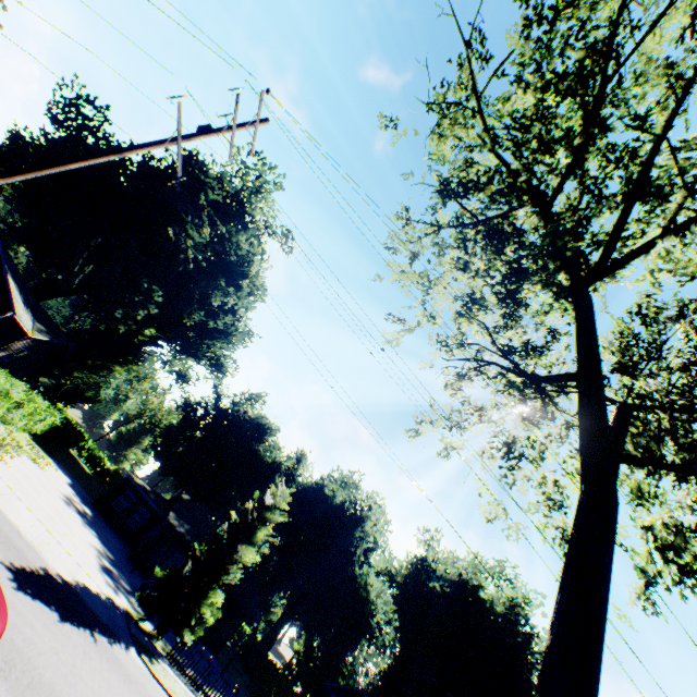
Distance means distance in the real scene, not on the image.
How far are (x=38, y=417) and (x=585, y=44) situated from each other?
120ft

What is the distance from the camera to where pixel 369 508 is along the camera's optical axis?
46.5 m

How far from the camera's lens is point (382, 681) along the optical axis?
6334 centimetres

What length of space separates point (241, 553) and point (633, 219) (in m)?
22.5

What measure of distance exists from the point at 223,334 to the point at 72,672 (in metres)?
41.2

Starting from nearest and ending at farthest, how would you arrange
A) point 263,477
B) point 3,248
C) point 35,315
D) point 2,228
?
point 3,248
point 35,315
point 263,477
point 2,228

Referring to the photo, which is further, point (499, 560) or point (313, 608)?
point (499, 560)

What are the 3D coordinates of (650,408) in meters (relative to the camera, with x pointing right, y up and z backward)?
(8.74, -1.75, -10.08)

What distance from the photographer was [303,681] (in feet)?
178

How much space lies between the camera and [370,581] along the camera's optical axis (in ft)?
123

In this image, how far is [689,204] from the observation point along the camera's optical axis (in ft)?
22.6

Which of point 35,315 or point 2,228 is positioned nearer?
point 35,315

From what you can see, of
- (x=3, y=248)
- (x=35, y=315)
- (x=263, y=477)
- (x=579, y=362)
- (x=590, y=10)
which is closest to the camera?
(x=579, y=362)

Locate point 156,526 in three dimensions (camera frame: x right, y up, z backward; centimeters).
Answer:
(-1693, -1569, -3070)

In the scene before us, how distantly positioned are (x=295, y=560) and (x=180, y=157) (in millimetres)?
49790

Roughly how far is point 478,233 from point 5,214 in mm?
74894

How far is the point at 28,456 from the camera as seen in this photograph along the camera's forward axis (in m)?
22.3

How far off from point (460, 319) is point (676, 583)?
893 centimetres

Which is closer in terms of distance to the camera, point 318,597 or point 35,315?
point 35,315

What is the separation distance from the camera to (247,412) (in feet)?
183

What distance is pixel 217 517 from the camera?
59.9 m

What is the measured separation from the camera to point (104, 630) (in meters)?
12.5

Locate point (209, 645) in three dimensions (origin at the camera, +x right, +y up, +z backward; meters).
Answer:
(-10.73, -22.94, -26.94)
